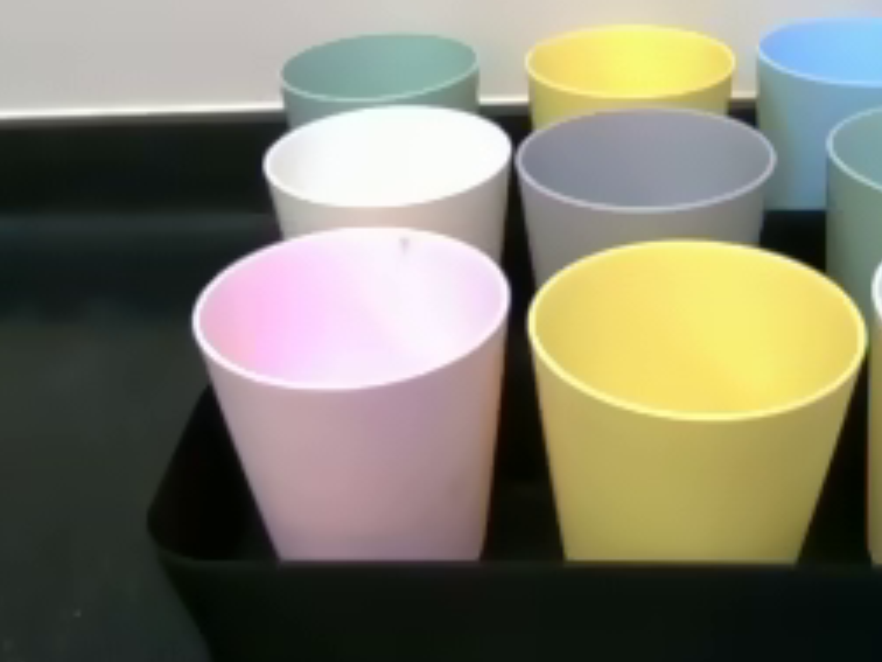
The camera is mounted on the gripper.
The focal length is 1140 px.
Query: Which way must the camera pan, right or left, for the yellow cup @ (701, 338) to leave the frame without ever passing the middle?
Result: Left.
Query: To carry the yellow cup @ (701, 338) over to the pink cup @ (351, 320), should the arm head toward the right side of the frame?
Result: No.
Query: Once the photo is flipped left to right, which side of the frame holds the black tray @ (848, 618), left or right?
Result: Left.
